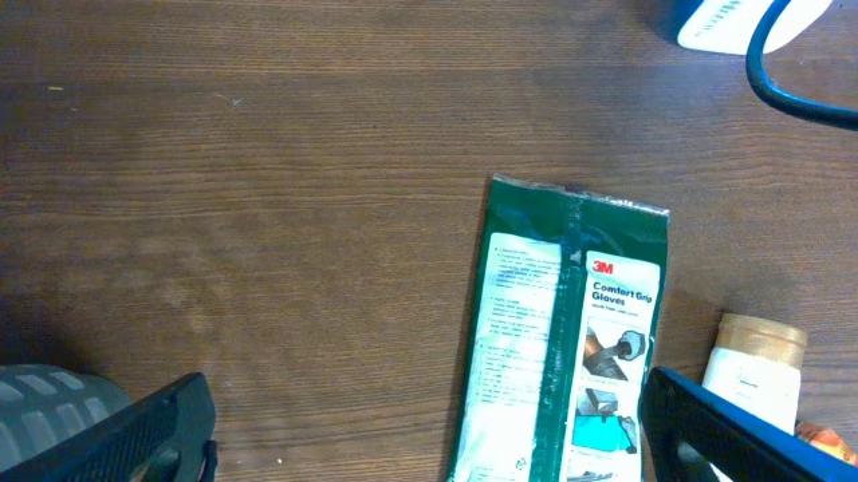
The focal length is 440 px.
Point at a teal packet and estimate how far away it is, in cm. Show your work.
Location: (573, 252)
Endpoints: (471, 328), (652, 353)
Apparent span = sqrt((652 - 471)^2 + (353 - 328)^2) = 183 px
Real span ≈ 13.2 cm
Depth = focal length * real span / apparent span = 440 * 13.2 / 183 = 31.7 cm
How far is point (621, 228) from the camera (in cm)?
32.5
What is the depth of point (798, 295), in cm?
34.1
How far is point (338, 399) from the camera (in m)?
0.30
